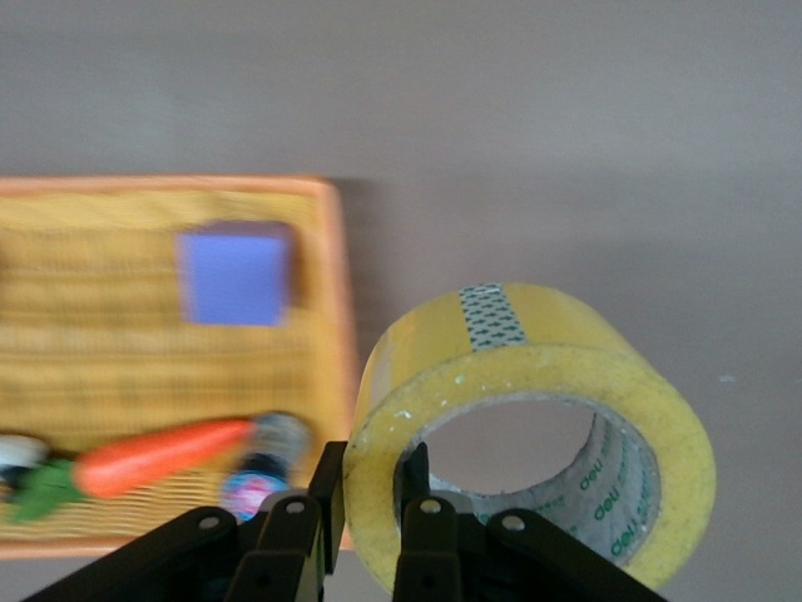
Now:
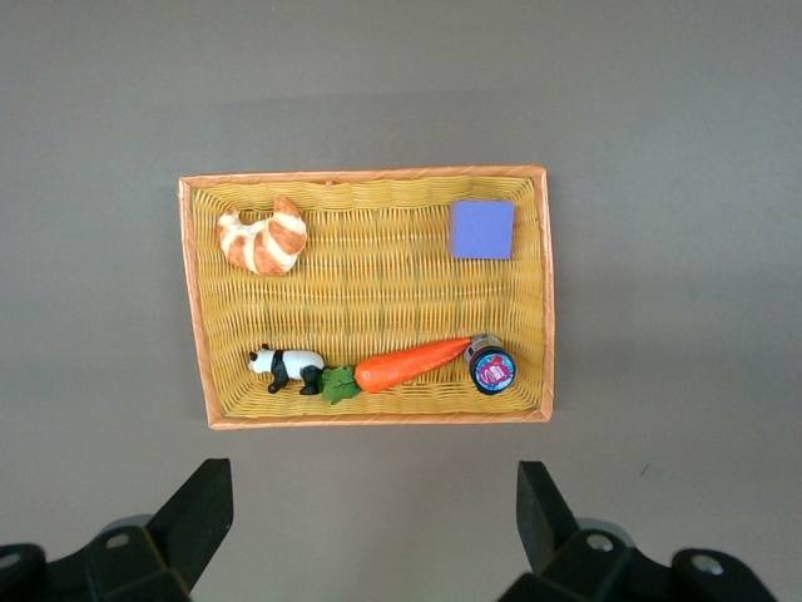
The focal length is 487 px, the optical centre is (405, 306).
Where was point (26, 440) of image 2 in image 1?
out of view
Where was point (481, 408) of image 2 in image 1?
hidden
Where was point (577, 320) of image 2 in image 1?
hidden
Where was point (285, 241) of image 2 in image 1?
out of view
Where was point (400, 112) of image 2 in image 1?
[112, 67]
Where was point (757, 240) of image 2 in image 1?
[674, 275]
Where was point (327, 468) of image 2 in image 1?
hidden
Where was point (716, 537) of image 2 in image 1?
out of view
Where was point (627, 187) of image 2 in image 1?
[487, 196]
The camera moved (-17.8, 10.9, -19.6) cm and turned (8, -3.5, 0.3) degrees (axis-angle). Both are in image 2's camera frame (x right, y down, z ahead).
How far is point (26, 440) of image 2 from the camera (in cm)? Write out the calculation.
Same point in image 1: out of view, so can't triangulate
Depth by eye ≈ 62.1 cm
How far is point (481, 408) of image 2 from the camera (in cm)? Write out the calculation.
Same point in image 1: hidden, so can't triangulate
Depth by eye ≈ 56.0 cm
